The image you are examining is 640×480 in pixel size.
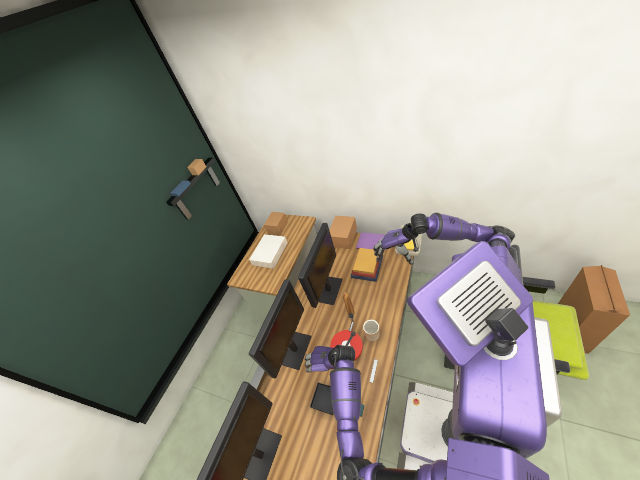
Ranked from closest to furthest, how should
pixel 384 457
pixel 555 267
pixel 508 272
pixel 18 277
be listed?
pixel 508 272
pixel 18 277
pixel 384 457
pixel 555 267

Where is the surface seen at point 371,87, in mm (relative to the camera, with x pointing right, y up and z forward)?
(322, 955, 1859)

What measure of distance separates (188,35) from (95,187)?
1176mm

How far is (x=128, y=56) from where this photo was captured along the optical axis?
1.928 metres

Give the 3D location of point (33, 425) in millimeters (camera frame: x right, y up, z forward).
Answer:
(-1622, -1050, 1681)

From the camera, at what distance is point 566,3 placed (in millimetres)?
1317

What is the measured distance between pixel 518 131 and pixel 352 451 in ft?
6.270

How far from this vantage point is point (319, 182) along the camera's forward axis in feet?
8.530

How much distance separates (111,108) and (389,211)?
2.126 m

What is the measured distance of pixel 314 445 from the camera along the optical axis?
1.623 m

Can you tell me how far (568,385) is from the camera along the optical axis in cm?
216.0

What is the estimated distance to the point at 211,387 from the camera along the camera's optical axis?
2737mm

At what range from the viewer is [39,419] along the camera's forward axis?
170.4cm

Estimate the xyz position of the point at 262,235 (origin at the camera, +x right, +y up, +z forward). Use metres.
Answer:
(-0.552, 0.043, 2.848)

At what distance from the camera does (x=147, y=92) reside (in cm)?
207.1

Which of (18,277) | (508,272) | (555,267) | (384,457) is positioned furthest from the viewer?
(555,267)

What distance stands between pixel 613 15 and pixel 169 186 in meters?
2.716

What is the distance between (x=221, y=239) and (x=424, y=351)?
2129 millimetres

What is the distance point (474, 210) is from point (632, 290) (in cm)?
144.2

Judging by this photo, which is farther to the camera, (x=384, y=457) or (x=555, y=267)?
(x=555, y=267)

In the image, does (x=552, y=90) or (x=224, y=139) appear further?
(x=224, y=139)

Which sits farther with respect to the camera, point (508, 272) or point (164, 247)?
point (164, 247)

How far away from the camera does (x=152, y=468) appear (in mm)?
2393
